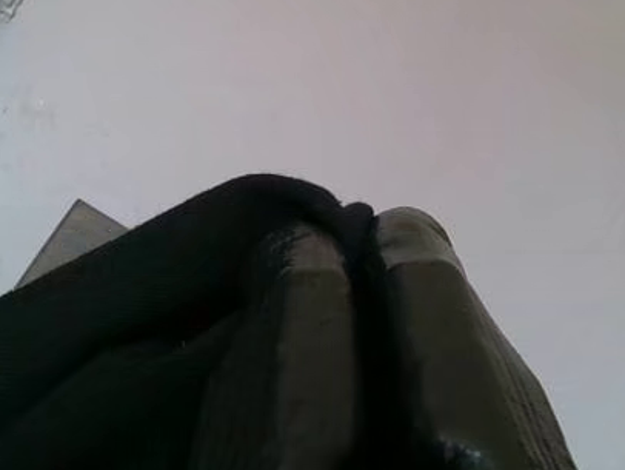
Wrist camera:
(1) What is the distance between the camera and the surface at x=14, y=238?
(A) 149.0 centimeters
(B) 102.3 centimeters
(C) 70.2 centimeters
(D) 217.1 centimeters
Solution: (C) 70.2 centimeters
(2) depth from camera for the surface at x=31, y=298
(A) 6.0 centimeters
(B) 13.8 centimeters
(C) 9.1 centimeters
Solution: (C) 9.1 centimeters
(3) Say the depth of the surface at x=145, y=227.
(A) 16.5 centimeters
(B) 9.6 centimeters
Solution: (B) 9.6 centimeters
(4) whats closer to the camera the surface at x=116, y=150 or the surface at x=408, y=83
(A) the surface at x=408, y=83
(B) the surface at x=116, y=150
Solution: (A) the surface at x=408, y=83
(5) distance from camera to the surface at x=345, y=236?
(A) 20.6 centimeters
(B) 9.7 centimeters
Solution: (B) 9.7 centimeters
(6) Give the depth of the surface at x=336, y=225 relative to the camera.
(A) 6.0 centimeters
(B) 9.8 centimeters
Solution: (B) 9.8 centimeters
